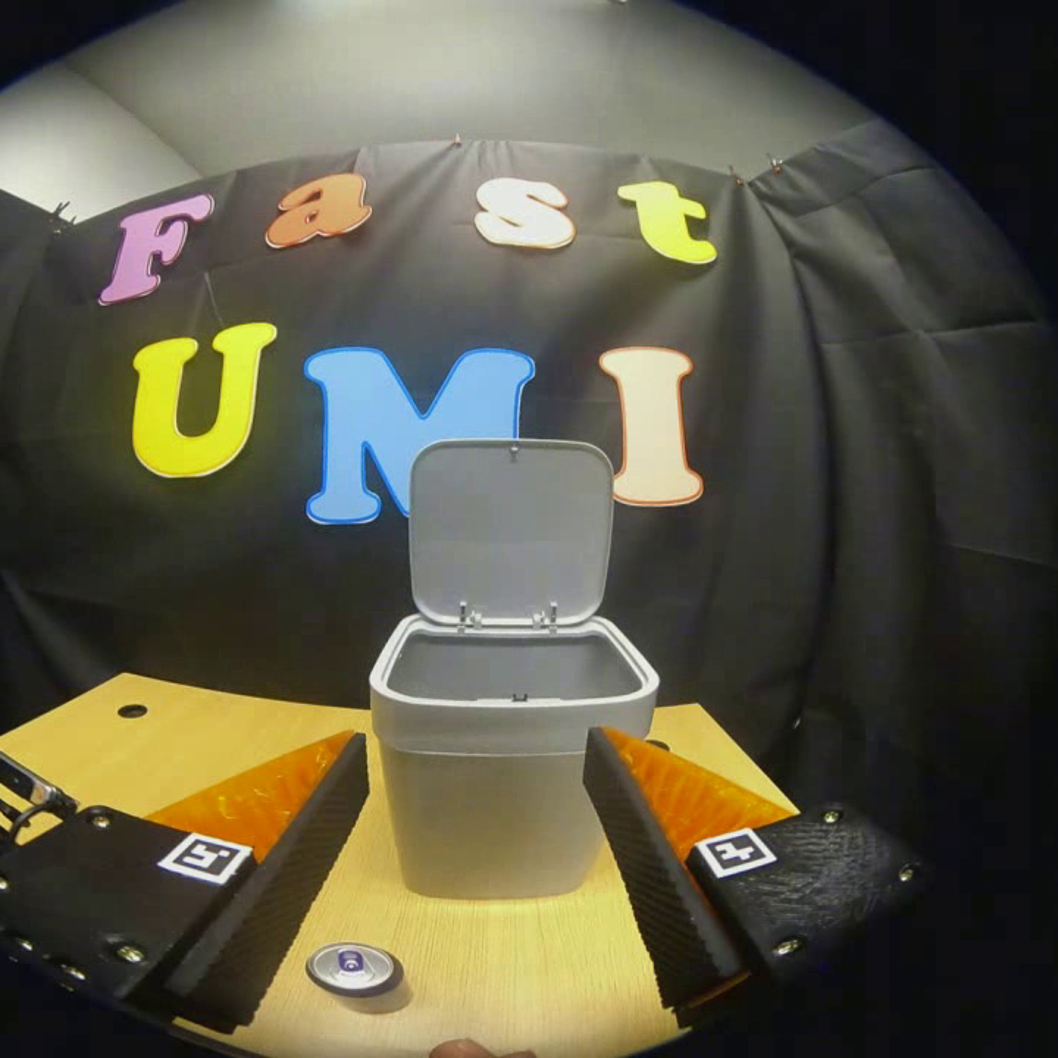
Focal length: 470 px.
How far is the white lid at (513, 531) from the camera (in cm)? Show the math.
Real size: about 19.3 cm
Edge pixels: (410, 531), (610, 531)
Size in pixels = 610 - 410 = 200 px
Distance = focal length * real size / size in pixels = 470 * 19.3 / 200 = 45.4 cm
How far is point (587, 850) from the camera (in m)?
0.31
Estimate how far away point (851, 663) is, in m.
0.59
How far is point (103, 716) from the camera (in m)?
0.51
